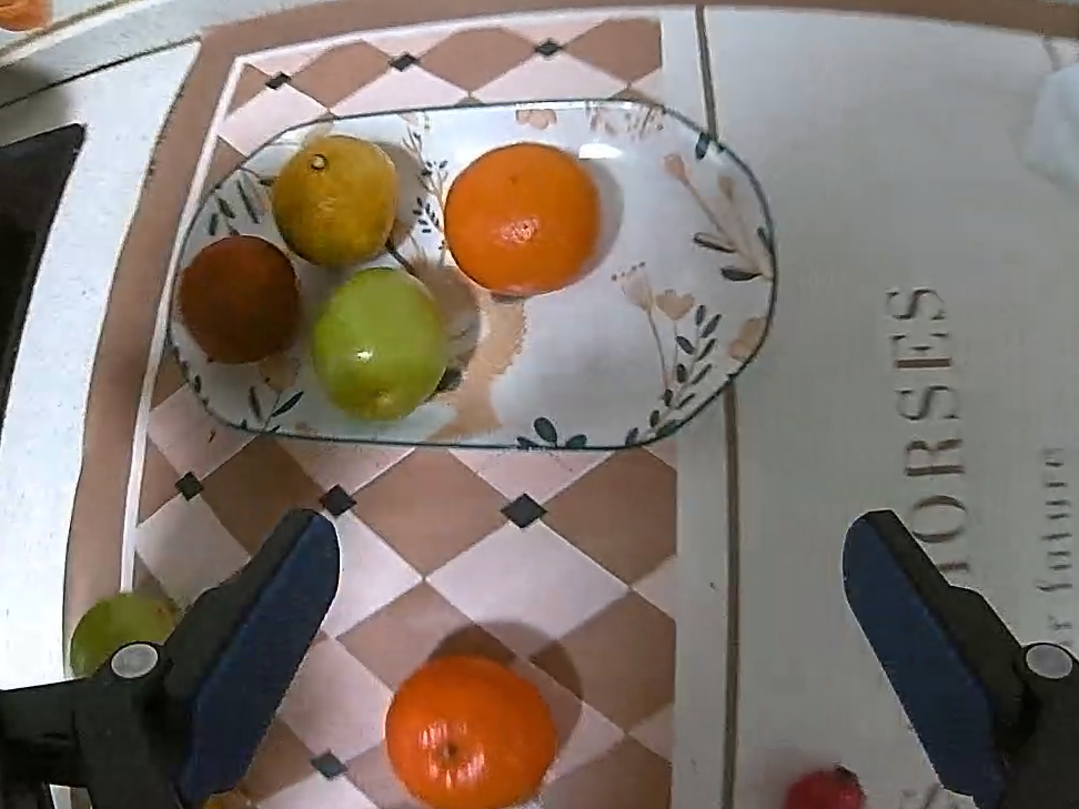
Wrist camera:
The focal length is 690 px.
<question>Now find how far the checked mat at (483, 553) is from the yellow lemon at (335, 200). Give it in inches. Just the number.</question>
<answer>6.1</answer>
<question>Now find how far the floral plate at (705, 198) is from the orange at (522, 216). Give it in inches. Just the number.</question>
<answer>3.4</answer>
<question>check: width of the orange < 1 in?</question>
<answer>No</answer>
